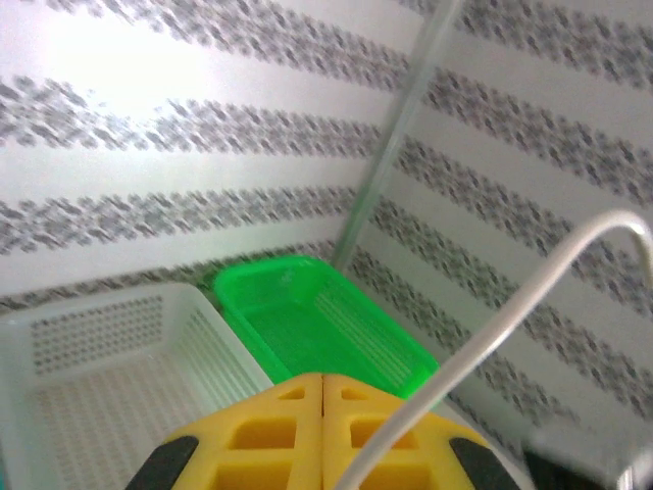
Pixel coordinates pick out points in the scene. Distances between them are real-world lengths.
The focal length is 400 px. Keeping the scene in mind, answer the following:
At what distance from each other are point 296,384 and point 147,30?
18.42 inches

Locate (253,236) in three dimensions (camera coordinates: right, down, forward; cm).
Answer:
(-12.0, -2.2, 73.2)

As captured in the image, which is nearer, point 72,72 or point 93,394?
point 72,72

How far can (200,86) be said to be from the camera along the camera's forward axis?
50.3cm

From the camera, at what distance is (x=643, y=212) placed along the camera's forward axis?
0.563 meters

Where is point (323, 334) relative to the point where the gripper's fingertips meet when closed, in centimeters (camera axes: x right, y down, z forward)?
(0.7, 13.2, 68.5)

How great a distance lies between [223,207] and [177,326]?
197 mm

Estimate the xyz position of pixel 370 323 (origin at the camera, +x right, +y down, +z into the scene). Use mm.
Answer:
(94, 137, 740)

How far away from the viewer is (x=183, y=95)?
1.621ft

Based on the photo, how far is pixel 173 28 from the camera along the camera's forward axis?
0.444 metres

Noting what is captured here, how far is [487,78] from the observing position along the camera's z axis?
678 millimetres

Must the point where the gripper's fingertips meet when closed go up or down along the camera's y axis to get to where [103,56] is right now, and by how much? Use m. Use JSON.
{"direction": "up", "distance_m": 0.234}

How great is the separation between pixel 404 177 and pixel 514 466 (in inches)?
22.21

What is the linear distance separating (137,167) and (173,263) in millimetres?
183

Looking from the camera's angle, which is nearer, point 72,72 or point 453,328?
point 72,72

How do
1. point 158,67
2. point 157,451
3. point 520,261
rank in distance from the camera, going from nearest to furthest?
point 157,451 < point 158,67 < point 520,261

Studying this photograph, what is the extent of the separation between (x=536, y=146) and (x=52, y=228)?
0.705 meters

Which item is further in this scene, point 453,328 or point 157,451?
point 453,328

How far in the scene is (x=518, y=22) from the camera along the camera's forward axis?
63.2cm

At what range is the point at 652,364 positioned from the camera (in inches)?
22.88

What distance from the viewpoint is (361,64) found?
66.5 cm

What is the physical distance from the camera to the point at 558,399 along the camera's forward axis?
2.216 ft

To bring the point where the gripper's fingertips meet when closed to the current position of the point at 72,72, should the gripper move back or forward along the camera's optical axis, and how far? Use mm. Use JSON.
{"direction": "forward", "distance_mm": 310}

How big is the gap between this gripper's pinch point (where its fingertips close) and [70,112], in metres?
0.458

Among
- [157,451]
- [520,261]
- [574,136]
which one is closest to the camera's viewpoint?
[157,451]

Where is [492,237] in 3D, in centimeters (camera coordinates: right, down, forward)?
(30.8, -2.0, 71.3)

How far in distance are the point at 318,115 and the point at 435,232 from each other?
32.0 cm
